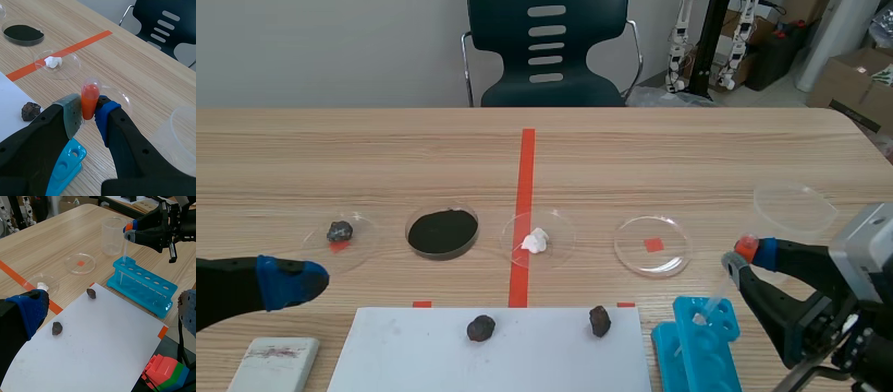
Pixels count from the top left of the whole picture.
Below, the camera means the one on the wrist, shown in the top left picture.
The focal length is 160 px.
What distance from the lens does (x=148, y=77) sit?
1.241 feet

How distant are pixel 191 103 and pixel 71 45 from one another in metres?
0.31

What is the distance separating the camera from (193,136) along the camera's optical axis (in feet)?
0.65

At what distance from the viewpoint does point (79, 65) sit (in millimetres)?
346

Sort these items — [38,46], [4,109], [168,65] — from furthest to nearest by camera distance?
[168,65], [38,46], [4,109]

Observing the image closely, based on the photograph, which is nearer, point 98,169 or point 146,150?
point 146,150

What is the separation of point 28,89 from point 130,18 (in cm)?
105.4

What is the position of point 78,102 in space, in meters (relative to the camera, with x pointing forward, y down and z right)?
(0.110, 0.003, -0.013)

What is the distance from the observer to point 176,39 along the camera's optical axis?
0.98m

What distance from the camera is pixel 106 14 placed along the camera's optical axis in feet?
3.78

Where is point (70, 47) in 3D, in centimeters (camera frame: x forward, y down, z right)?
(38.0, -12.0, -6.4)

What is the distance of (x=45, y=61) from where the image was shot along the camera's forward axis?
1.037ft

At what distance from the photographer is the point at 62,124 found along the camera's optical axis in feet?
0.32

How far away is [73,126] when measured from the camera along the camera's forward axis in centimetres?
11.1

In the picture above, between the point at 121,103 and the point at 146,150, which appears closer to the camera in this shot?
the point at 146,150

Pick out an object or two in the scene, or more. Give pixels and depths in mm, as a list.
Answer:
- orange bulb (89, 102): 103 mm

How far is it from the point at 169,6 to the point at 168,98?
0.79 m

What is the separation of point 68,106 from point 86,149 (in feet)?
0.50
